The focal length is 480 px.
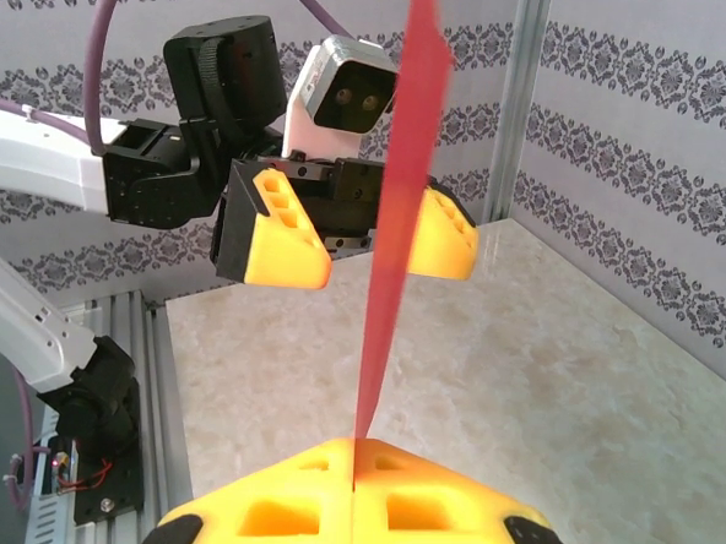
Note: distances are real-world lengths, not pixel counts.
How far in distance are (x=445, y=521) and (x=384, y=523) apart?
0.013 metres

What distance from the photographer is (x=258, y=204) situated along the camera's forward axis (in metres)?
0.208

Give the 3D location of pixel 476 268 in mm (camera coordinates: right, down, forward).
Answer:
(206, -5, 884)

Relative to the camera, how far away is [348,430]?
1.974ft

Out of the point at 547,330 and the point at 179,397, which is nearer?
the point at 179,397

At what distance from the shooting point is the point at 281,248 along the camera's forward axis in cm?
20.0

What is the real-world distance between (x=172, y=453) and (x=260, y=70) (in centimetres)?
47.0

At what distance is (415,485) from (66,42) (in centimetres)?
72.3

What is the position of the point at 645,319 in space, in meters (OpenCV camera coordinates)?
(0.462, 0.077, 0.790)

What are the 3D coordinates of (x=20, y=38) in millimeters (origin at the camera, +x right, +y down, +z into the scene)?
(-415, -283, 576)

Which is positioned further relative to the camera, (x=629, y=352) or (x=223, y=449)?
(x=629, y=352)

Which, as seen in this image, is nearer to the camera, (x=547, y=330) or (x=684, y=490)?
(x=684, y=490)

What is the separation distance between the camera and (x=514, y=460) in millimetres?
572

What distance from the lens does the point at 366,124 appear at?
0.269m

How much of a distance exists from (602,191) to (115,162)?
753 mm

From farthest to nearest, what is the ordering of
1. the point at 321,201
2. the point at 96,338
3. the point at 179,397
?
the point at 179,397 → the point at 96,338 → the point at 321,201

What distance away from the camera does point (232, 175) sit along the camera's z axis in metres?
0.224

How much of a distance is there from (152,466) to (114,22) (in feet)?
1.802

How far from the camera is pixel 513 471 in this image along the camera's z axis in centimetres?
56.0

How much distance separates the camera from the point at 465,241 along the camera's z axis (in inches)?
10.88

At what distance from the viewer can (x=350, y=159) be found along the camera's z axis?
282 millimetres

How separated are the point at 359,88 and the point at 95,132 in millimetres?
164

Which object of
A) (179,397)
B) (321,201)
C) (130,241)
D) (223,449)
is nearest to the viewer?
(321,201)
